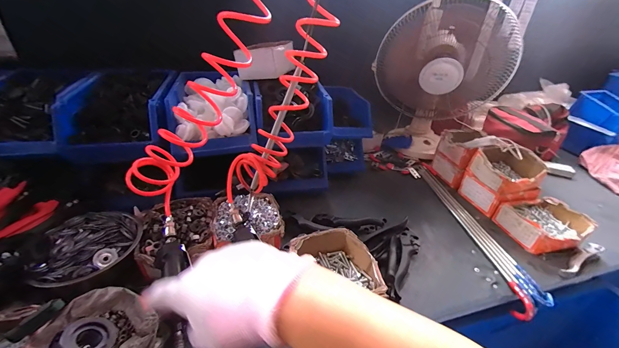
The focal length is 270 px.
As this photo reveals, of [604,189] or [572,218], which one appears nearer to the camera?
[572,218]

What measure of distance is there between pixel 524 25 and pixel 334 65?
35.90 inches

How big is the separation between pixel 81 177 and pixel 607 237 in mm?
1273

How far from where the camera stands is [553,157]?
1105 mm

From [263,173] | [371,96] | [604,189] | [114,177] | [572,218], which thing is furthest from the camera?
[371,96]

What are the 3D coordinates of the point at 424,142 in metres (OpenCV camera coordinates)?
(0.451, -0.125, 1.049)

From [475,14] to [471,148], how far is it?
0.704m

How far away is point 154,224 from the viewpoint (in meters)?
0.554

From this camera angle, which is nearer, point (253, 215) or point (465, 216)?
point (253, 215)

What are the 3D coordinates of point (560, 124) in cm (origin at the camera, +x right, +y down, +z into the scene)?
(99.3, -19.7, 106.0)

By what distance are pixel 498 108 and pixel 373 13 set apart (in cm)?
59.9

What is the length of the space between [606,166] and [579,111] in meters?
0.304

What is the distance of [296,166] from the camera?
79.9 cm

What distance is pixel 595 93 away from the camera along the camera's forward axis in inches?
47.52

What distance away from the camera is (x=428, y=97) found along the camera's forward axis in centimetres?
103.9

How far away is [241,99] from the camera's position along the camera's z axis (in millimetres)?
681

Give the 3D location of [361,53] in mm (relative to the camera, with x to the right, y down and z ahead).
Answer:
(232, -534, 1184)

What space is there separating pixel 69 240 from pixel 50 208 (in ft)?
0.400

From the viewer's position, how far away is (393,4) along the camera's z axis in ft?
3.504

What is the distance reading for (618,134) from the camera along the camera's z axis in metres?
1.068

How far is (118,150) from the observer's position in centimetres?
59.3

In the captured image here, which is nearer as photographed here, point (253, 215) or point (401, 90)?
point (253, 215)

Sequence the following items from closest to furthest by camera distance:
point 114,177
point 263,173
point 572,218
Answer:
point 263,173 < point 114,177 < point 572,218
